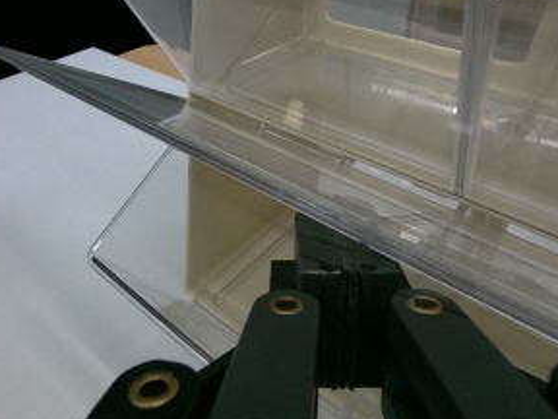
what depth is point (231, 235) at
About 27.2 centimetres
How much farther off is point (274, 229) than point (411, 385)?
About 23.1 centimetres
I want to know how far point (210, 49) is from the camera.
About 18.5 centimetres
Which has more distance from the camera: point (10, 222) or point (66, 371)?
Point (10, 222)
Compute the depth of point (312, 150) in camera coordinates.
About 16.4 centimetres
